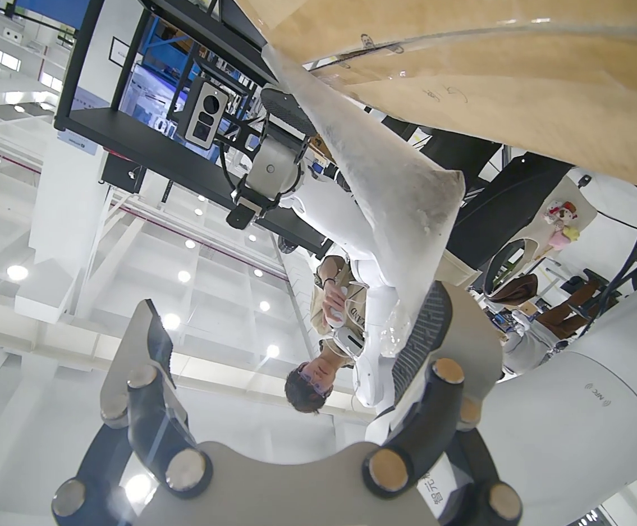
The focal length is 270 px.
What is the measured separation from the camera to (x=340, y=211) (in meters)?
0.454

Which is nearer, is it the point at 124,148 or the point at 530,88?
the point at 530,88

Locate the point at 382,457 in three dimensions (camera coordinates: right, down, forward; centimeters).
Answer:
(1.3, 4.0, 5.4)

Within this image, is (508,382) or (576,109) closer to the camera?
(576,109)

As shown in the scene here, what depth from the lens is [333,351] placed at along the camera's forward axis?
97.1cm

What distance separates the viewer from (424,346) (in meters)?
0.091

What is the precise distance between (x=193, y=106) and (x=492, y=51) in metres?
0.290

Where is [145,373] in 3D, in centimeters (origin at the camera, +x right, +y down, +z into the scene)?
(-5.0, 3.2, 7.2)

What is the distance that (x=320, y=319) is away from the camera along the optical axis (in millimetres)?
997

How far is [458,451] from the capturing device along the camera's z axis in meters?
0.072

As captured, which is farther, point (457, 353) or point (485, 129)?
point (485, 129)

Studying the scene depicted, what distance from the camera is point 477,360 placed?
0.254 feet

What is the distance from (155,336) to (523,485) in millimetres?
493

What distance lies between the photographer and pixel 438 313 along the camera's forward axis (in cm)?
9.4

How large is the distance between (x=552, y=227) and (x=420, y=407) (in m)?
1.590

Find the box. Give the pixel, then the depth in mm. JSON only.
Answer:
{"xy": [481, 60], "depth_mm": 103}

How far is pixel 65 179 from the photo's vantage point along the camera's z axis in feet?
9.143

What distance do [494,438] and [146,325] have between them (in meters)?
0.490

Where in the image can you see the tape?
(386, 200)
